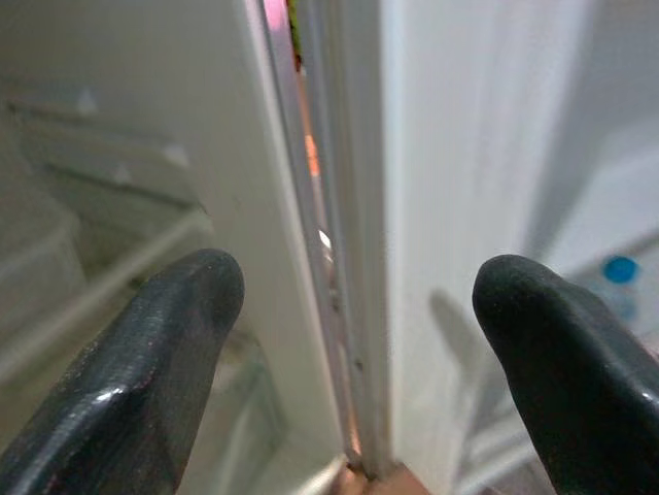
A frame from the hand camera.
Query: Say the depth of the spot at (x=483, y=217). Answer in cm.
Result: Depth: 21.1 centimetres.
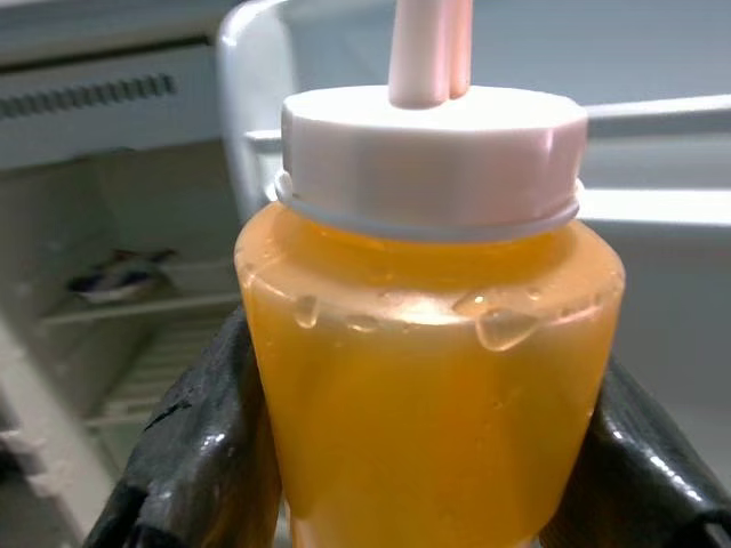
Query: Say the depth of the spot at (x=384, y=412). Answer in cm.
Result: Depth: 5.5 centimetres.
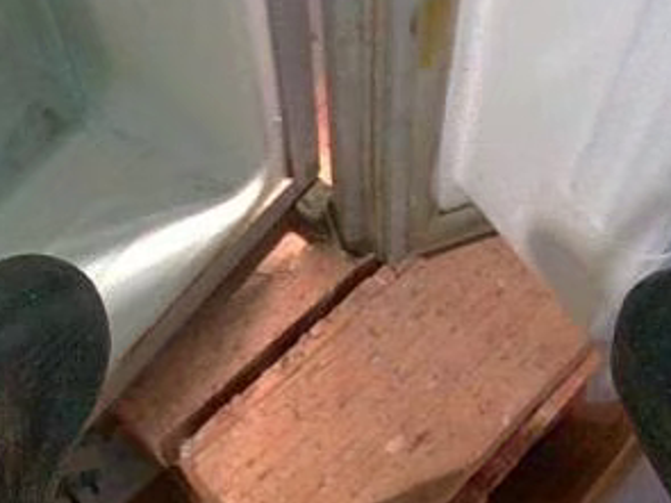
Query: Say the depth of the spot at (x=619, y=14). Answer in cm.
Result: Depth: 21.0 centimetres.
